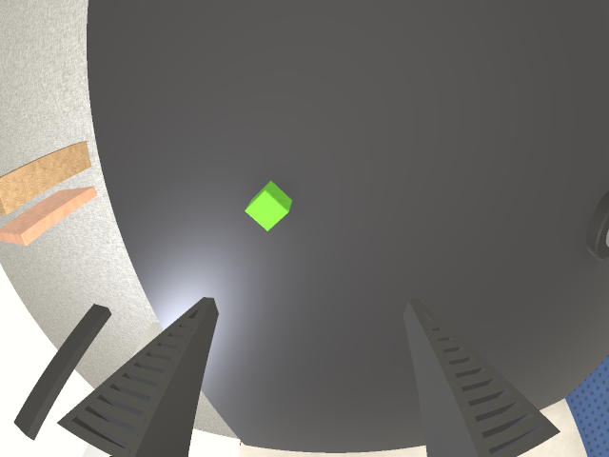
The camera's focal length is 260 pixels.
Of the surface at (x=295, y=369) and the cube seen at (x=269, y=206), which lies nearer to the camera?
the cube seen at (x=269, y=206)
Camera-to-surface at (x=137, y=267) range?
23.5 cm
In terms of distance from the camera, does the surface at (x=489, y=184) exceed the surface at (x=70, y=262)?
nope
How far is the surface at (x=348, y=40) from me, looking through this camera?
13.1 cm
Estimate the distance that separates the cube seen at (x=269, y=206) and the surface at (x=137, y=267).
17.7 cm
